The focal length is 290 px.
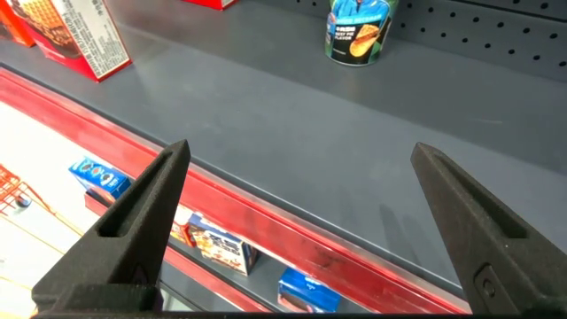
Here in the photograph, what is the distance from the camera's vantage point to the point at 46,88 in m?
0.308

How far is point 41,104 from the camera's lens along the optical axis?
12.03 inches

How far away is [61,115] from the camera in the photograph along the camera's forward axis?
299 mm

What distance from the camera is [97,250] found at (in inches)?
2.76

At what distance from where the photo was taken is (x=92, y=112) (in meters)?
0.289
